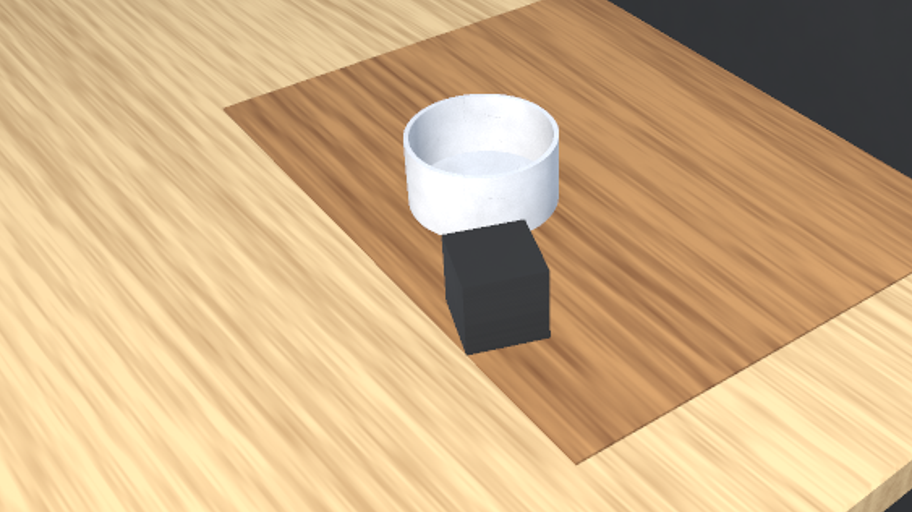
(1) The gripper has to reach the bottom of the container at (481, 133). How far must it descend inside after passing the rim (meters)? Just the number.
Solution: 0.038
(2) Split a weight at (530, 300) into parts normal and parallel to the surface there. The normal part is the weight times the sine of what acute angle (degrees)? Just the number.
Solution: 0
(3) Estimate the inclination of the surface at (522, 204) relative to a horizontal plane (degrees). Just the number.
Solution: 90
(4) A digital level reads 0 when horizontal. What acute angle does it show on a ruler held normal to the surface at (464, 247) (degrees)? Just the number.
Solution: 90
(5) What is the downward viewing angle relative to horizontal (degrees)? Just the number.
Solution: 38
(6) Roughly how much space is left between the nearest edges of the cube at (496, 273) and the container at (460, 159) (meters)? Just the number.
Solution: 0.041
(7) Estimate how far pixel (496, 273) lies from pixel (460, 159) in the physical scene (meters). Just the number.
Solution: 0.161
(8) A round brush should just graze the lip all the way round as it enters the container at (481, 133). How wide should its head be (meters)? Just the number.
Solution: 0.081
